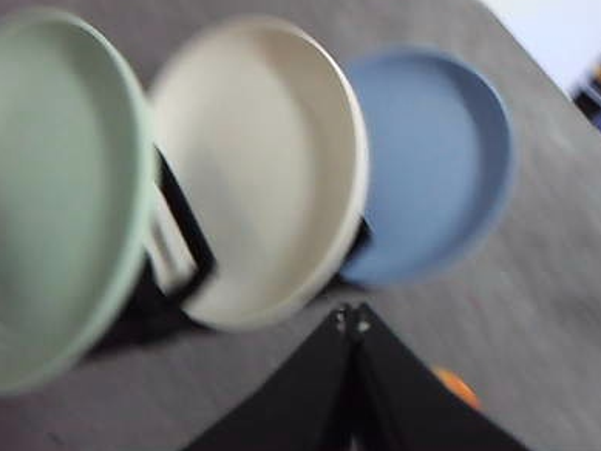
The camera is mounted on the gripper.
Operator: How far apart are point (294, 283) and point (59, 275) in real space, point to point?
Robot: 128 mm
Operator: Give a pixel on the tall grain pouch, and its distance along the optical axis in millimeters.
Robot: This photo doesn't show any tall grain pouch.
Operator: Estimate the true distance between point (65, 139) and point (334, 181).
Robot: 148 mm
Operator: Find a green plate. Give the pixel, then the depth in millimeters.
Robot: (27, 195), 402 mm
